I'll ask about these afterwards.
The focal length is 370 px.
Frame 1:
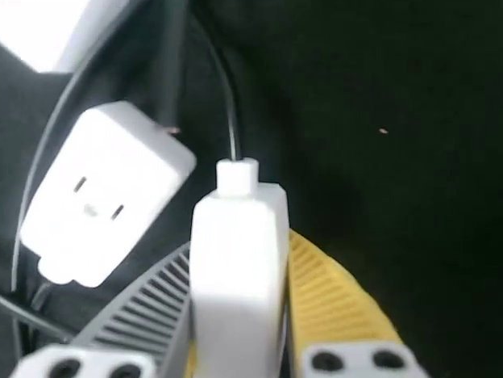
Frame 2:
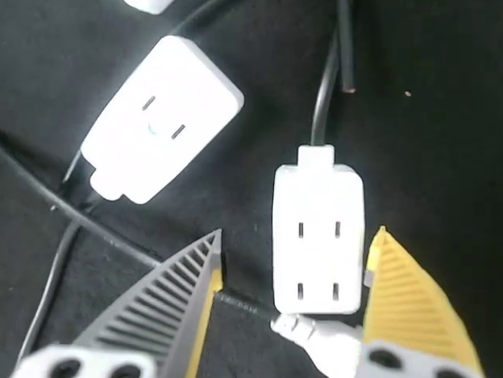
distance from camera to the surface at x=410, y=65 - 4.9 inches
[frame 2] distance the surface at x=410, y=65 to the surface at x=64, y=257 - 5.8 inches
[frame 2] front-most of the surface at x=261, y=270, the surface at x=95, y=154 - the surface at x=95, y=154
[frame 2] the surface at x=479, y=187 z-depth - 5.3 inches
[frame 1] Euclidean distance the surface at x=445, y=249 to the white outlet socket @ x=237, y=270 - 2.8 inches
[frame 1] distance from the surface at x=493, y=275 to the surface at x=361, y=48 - 3.3 inches
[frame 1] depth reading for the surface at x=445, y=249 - 4.7 inches
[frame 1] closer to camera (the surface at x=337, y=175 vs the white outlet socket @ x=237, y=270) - the white outlet socket @ x=237, y=270
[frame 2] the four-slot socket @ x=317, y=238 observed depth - 4.5 inches
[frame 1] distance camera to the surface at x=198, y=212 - 3.5 inches
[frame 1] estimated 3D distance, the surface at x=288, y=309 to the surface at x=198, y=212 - 1.4 inches
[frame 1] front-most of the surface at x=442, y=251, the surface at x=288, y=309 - the surface at x=288, y=309
